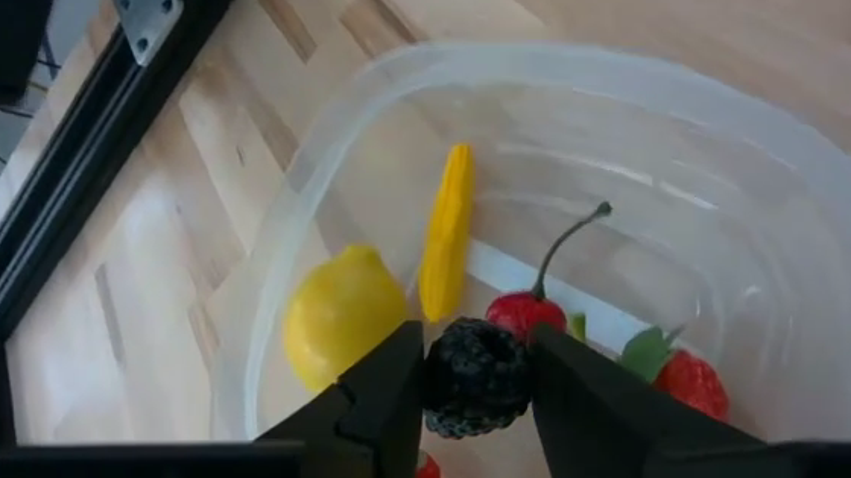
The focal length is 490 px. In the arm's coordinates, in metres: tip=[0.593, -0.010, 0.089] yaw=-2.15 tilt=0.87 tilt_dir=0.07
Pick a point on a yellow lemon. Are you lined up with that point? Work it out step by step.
Yellow lemon: at (347, 305)
Going straight down, the gripper lands at: (477, 342)
Offset right in the image ≈ -0.062 m
Offset up in the image ≈ 0.019 m
Image right, in the arm's axes = (cos(yaw), sin(yaw)) = (cos(-2.15), sin(-2.15)) = (-0.547, -0.837)
Image up, in the arm's axes = (-sin(yaw), cos(yaw)) = (0.837, -0.547)
Move = offset right · image right + offset up · image up = -0.062 · (-0.547, -0.837) + 0.019 · (0.837, -0.547) = (0.050, 0.042) m
Target = tip + move = (0.593, -0.010) + (0.050, 0.042) = (0.643, 0.032) m
Length of the move = √(0.050² + 0.042²) = 0.065 m
Lined up (within 0.02 m)? 0.065 ≥ 0.02, so no
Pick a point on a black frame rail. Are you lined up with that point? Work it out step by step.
Black frame rail: at (125, 93)
Going straight down, the gripper lands at: (477, 342)
Offset right in the image ≈ -0.268 m
Offset up in the image ≈ 0.185 m
Image right, in the arm's axes = (cos(yaw), sin(yaw)) = (cos(-2.15), sin(-2.15)) = (-0.547, -0.837)
Image up, in the arm's axes = (-sin(yaw), cos(yaw)) = (0.837, -0.547)
Move = offset right · image right + offset up · image up = -0.268 · (-0.547, -0.837) + 0.185 · (0.837, -0.547) = (0.301, 0.123) m
Target = tip + move = (0.593, -0.010) + (0.301, 0.123) = (0.894, 0.113) m
Length of the move = √(0.301² + 0.123²) = 0.325 m
Lined up (within 0.02 m)? 0.325 ≥ 0.02, so no
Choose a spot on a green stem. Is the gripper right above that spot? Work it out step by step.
Green stem: at (604, 208)
Going straight down, the gripper lands at: (477, 342)
Offset right in the image ≈ 0.015 m
Offset up in the image ≈ 0.049 m
Image right, in the arm's axes = (cos(yaw), sin(yaw)) = (cos(-2.15), sin(-2.15)) = (-0.547, -0.837)
Image up, in the arm's axes = (-sin(yaw), cos(yaw)) = (0.837, -0.547)
Move = offset right · image right + offset up · image up = 0.015 · (-0.547, -0.837) + 0.049 · (0.837, -0.547) = (0.033, -0.039) m
Target = tip + move = (0.593, -0.010) + (0.033, -0.039) = (0.626, -0.049) m
Length of the move = √(0.033² + (-0.039)²) = 0.051 m
Lined up (within 0.02 m)? 0.051 ≥ 0.02, so no
